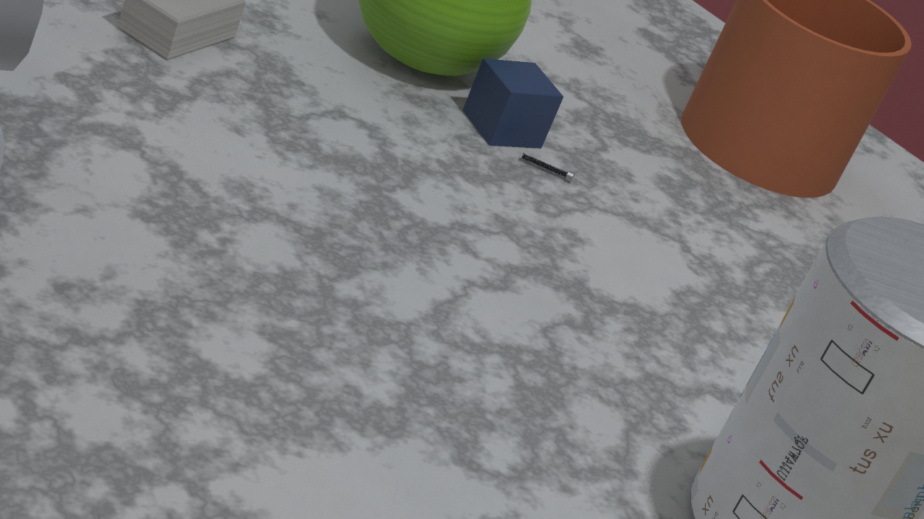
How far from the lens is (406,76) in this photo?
75.1cm

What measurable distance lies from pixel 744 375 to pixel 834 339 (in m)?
0.147

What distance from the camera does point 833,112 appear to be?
0.761 metres

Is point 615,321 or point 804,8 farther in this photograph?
point 804,8

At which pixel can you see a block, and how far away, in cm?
(512,103), 71.4 cm

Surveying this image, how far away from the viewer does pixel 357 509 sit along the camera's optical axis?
0.507 m

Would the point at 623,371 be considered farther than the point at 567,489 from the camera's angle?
Yes

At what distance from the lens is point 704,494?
548 mm

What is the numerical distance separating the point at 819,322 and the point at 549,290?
0.524 feet

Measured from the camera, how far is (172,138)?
2.106 feet

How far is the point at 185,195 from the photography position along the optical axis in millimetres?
613

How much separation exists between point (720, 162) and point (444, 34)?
149 mm

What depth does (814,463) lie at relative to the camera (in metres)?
0.509

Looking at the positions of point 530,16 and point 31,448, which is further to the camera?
point 530,16

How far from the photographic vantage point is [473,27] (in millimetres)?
721

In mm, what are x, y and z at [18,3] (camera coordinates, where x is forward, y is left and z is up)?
(486, 126, 73)

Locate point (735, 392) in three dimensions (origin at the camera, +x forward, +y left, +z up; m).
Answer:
(0.631, -0.100, -0.049)

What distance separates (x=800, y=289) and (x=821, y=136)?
0.258m
